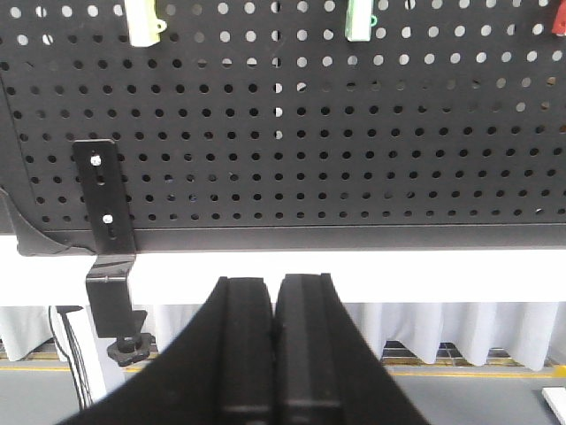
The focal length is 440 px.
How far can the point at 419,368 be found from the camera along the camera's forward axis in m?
1.314

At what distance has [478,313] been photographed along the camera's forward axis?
1246 mm

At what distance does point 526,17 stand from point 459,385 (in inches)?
49.53

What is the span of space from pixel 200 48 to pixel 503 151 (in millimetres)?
219

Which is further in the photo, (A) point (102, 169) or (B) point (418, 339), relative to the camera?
(B) point (418, 339)

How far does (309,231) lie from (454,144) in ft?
0.397

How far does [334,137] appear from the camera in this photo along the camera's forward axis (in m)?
0.304

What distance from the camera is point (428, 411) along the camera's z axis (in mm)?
1201

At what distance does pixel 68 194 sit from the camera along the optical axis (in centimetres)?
32.5

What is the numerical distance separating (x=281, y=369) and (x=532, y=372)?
5.038ft

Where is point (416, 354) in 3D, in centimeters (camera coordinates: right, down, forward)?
(43.6, 48.6, 133.0)

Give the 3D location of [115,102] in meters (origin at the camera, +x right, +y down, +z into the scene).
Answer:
(-0.105, -0.061, 0.295)

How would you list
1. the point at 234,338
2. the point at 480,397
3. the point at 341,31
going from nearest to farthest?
the point at 234,338 < the point at 341,31 < the point at 480,397

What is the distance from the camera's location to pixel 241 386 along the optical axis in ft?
0.241

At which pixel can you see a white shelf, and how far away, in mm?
(354,274), 334 mm

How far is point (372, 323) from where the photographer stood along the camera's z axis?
1.255m

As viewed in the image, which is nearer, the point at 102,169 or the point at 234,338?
the point at 234,338

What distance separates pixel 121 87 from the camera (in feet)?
0.952
